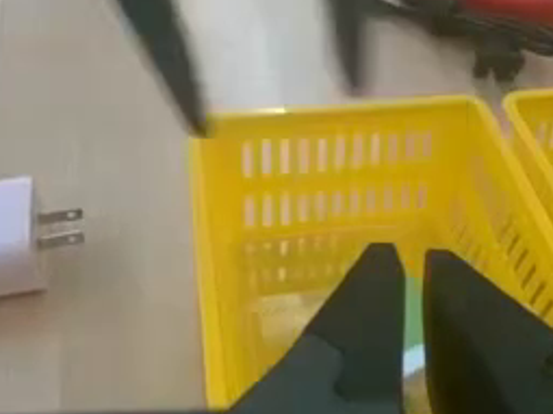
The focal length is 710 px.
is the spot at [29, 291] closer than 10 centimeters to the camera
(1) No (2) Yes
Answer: (1)
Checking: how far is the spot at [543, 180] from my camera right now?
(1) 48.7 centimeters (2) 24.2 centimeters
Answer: (2)
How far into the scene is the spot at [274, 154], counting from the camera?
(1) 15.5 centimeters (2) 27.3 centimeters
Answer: (2)
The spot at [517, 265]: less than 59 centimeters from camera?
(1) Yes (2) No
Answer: (1)
